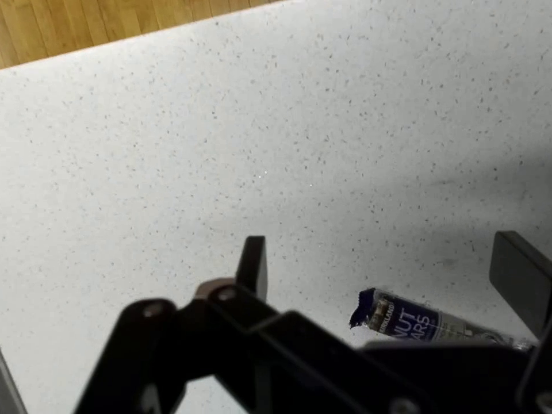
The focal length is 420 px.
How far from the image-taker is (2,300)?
52.6 cm

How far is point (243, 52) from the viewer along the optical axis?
357 millimetres

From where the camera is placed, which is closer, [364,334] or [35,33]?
[364,334]

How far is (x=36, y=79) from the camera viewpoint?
42.0 centimetres

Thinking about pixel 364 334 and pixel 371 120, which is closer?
pixel 371 120

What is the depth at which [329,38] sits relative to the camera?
335mm

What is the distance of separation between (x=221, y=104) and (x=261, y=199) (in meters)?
0.09

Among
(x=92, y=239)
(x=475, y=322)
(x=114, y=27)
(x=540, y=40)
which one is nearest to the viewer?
(x=540, y=40)

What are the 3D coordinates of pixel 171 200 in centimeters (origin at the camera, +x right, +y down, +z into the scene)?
(-10.1, -0.6, 41.8)

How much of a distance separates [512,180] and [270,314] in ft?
0.97

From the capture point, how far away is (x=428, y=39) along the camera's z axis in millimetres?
314

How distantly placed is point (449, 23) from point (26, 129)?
1.337 ft

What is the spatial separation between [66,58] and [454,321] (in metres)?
0.43

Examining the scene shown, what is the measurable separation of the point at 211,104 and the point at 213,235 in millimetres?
125

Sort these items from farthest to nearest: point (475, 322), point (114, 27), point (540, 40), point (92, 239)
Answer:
point (114, 27) > point (92, 239) > point (475, 322) > point (540, 40)

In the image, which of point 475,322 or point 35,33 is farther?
point 35,33

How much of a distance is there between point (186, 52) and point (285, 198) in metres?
0.15

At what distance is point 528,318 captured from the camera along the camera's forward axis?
0.13 metres

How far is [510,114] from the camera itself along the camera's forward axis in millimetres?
313

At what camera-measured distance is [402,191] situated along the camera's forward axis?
0.35 metres

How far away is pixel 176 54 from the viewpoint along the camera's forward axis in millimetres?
374

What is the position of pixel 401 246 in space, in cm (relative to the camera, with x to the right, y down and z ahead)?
(11.1, 3.5, 36.8)

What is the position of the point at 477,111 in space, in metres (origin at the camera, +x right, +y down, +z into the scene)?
(0.156, -0.074, 0.319)
